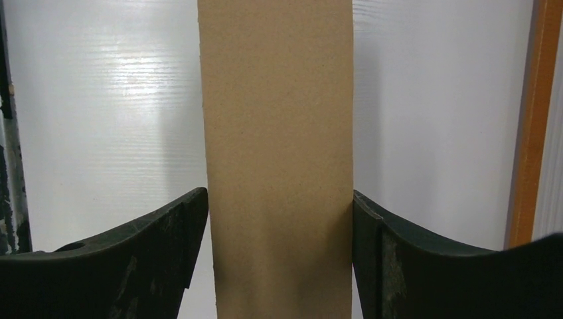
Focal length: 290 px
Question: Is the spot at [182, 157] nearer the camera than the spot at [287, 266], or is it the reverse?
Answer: spot at [287, 266]

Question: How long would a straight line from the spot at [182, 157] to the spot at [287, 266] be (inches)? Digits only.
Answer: 8.0

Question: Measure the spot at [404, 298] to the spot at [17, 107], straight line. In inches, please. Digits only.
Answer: 14.0

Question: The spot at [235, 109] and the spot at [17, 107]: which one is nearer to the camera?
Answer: spot at [235, 109]

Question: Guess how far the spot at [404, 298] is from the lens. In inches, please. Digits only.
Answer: 2.7

